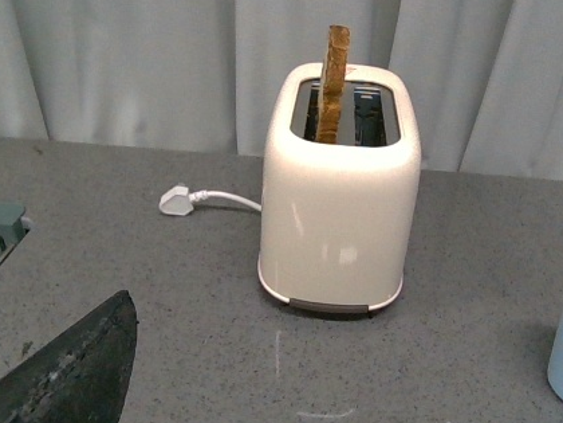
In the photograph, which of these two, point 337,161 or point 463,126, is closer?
point 337,161

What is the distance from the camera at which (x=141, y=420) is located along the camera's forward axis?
0.394 m

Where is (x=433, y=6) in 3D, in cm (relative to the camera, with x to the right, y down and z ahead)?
(17.2, -23.2, 59.6)

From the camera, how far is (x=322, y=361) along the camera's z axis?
0.444 metres

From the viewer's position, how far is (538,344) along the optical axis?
0.463 m

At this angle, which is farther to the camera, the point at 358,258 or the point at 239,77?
the point at 239,77

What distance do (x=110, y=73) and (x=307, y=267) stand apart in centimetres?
43.1

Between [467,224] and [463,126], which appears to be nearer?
[467,224]

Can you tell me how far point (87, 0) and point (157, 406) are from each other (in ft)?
1.650

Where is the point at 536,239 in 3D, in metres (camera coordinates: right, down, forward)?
(0.293, 0.032, 0.598)

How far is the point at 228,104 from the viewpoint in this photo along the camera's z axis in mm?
723

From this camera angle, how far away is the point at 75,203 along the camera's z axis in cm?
63.9

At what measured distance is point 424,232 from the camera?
1.982 feet

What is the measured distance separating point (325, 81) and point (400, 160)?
8.3 centimetres

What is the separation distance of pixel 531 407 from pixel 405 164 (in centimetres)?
21.4

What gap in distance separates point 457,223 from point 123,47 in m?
0.472

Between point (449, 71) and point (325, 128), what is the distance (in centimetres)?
30.6

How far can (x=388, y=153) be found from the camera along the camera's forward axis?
0.407 metres

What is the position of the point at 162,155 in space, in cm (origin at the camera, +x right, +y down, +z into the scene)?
(-16.2, -7.7, 74.3)

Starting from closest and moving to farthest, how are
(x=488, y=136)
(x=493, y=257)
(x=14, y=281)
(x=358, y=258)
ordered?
(x=358, y=258), (x=14, y=281), (x=493, y=257), (x=488, y=136)

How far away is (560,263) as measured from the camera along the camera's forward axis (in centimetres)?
56.2

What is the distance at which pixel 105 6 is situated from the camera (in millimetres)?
667

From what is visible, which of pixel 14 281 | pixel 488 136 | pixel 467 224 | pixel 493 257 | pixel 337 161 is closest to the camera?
pixel 337 161
